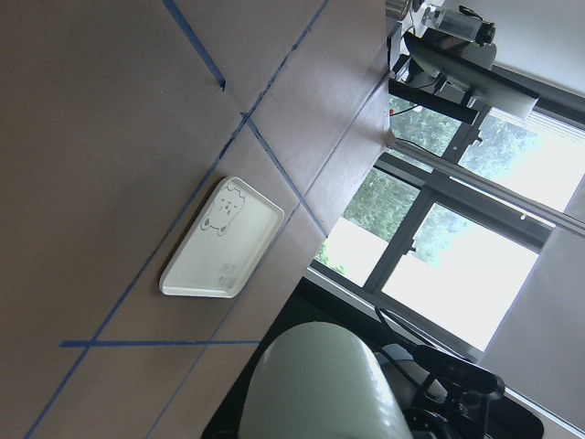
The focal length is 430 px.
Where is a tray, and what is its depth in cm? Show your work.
Location: (226, 241)
Endpoints: (192, 296), (257, 192)
Size in the image = √((257 - 192)² + (296 - 192)²) = 123 px
Real size ≈ 24.0 cm
Distance from the camera = focal length × real size / size in the image = 430 × 24.0 / 123 = 83.9 cm
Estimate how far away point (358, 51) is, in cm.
97.4
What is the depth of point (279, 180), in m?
0.96
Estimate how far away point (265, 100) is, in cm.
72.4
